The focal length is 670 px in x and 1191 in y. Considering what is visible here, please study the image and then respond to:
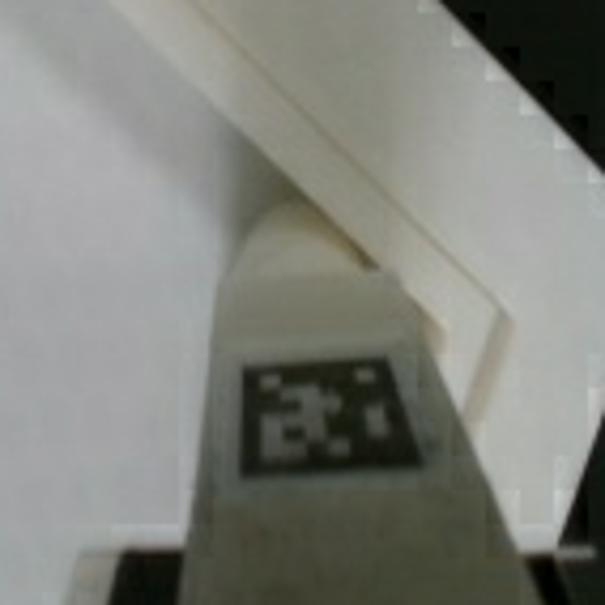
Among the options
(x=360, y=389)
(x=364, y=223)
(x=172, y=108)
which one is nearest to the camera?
(x=360, y=389)

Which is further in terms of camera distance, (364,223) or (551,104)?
(551,104)

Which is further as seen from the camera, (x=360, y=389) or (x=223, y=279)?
(x=223, y=279)

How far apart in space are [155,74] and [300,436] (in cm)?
7.8

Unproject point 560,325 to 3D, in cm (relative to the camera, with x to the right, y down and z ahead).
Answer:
(4.6, 0.2, 12.2)

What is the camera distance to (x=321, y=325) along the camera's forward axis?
0.091 metres

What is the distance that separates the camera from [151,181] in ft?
0.456

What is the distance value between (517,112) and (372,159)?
0.025 metres

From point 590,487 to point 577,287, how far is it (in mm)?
47

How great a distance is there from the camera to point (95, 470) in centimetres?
14.7

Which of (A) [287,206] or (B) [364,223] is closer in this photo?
(B) [364,223]

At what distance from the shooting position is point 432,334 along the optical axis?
121 millimetres

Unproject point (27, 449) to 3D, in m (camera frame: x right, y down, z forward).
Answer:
(-0.059, 0.018, 0.145)

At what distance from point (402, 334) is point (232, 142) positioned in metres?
0.060

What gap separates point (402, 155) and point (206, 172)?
0.044 m

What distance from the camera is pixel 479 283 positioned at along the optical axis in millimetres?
120

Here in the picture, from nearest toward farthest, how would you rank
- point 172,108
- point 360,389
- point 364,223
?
point 360,389 < point 364,223 < point 172,108

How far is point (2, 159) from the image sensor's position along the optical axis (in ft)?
0.446

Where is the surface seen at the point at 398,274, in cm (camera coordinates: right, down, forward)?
(1.7, -0.3, 11.9)

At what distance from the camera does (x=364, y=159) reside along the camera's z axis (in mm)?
115

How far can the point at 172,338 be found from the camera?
0.144 metres

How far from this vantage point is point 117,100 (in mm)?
136

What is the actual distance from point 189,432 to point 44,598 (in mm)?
39
